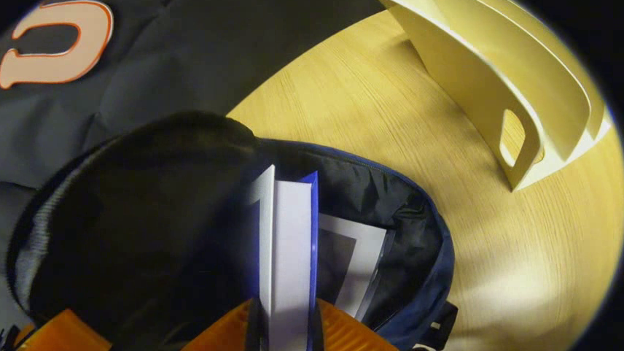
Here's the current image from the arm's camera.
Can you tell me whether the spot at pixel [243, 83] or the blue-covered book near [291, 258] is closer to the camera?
the blue-covered book near [291, 258]

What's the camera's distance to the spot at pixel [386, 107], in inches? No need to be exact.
13 inches

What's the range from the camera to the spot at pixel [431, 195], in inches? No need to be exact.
10 inches

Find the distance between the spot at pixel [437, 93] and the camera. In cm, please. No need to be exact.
28 centimeters

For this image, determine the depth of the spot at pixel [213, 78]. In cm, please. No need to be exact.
42 centimeters

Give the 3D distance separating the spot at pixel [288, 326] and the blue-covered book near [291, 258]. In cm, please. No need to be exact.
5 centimeters

